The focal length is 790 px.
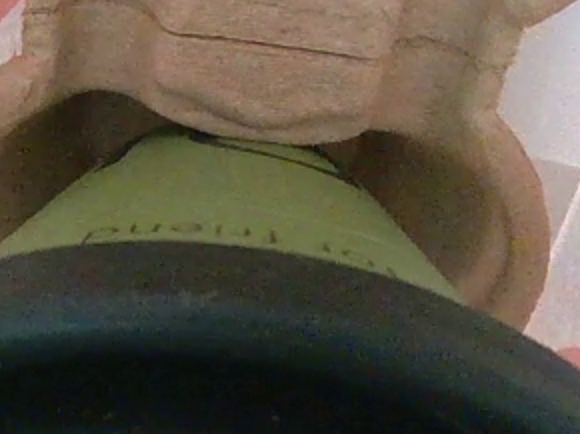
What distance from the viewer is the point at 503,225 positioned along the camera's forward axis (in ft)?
0.40

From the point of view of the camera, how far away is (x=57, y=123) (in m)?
0.12

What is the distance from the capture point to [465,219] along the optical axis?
124 mm

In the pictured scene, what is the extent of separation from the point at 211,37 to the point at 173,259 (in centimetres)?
5.5

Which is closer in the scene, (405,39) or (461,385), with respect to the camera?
(461,385)

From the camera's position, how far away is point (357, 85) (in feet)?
0.37

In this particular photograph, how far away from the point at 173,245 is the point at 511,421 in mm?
27

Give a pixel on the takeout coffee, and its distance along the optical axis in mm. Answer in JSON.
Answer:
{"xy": [229, 225], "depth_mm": 76}

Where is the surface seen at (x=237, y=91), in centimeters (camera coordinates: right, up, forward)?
(-0.8, 1.8, 10.9)

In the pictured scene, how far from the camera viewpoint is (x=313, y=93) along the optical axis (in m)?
0.11

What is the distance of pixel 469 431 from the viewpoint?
0.06m

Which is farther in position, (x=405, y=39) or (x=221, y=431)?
(x=405, y=39)

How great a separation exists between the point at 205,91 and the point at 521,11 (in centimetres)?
4.4

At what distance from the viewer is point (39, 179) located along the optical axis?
0.12 meters

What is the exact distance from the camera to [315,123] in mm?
114

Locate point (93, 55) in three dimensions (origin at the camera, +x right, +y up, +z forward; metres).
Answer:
(-0.028, 0.023, 0.108)
